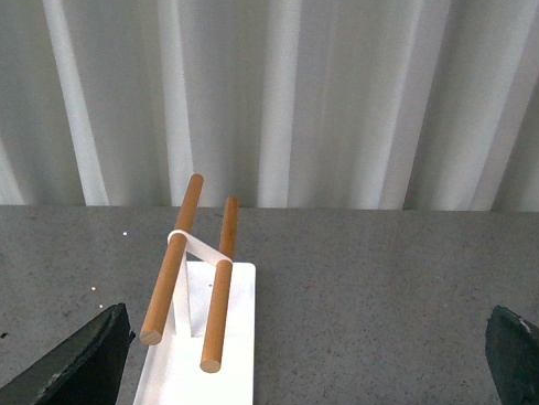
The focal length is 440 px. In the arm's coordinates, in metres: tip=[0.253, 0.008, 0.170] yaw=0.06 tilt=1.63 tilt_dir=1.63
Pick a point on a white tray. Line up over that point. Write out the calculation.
White tray: at (195, 391)
Spot straight below the gripper: below the picture
Gap right in the picture ≈ -0.067 m
Gap up in the picture ≈ 0.222 m
Picture right, in the arm's axes = (cos(yaw), sin(yaw)) = (cos(0.06), sin(0.06)) = (0.998, 0.060)
Picture up, in the arm's axes = (-sin(yaw), cos(yaw)) = (-0.060, 0.998)
Move = gap right × picture right + gap up × picture up = -0.067 × (0.998, 0.060) + 0.222 × (-0.060, 0.998) = (-0.080, 0.218) m
New position = tip + move = (0.253, 0.008) + (-0.080, 0.218) = (0.173, 0.226) m
Length of the move = √((-0.080)² + 0.218²) = 0.232 m
Lined up already (within 0.02 m)? 0.232 ≥ 0.02, so no
